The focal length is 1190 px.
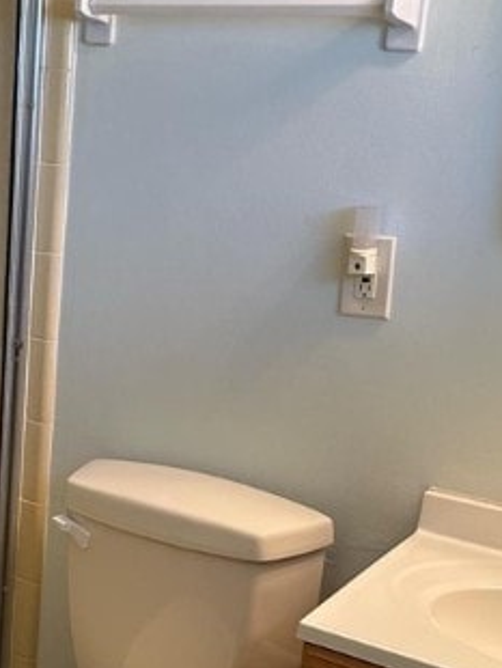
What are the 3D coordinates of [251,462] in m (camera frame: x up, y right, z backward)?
(-0.22, 0.00, -2.01)

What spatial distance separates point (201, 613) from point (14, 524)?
22.4 inches

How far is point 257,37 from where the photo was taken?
75.7 inches

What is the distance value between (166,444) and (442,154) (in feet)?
2.22

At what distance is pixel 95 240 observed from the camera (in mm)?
2108

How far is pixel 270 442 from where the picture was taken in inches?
78.2

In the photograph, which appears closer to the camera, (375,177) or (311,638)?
(311,638)

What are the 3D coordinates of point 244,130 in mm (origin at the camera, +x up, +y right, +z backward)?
(328, -13, -1959)

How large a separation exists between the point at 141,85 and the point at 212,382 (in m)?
0.52

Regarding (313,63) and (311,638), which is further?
(313,63)

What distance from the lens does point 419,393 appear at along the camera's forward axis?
6.13ft

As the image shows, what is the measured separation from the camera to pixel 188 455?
206cm

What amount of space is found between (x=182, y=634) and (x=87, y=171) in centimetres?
82

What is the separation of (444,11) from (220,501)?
2.64ft

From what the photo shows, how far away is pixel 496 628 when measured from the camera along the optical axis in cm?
170

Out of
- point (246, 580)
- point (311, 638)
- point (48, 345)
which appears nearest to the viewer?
point (311, 638)

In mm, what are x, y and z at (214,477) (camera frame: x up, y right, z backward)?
(-242, -63, -2006)

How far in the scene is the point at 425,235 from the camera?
1.85 meters

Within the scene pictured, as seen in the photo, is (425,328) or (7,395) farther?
(7,395)

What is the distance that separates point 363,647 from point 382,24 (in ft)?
3.06

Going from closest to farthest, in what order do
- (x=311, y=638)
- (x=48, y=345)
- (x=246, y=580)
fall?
(x=311, y=638), (x=246, y=580), (x=48, y=345)

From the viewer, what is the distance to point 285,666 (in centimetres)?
189

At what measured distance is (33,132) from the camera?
6.99ft
